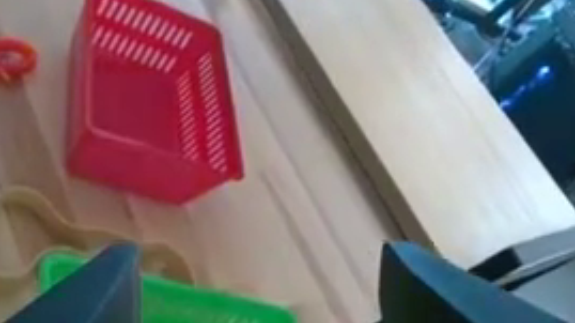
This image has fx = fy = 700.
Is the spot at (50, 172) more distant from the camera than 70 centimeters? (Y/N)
N.
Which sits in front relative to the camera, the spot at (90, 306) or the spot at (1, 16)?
spot at (90, 306)
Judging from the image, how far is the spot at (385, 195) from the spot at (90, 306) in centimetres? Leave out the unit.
31.7
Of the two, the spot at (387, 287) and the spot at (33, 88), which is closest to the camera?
spot at (387, 287)
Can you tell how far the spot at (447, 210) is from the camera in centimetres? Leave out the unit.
39.9
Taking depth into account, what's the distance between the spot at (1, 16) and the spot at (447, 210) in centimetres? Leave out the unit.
33.2
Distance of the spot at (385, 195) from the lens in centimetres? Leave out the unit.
38.6
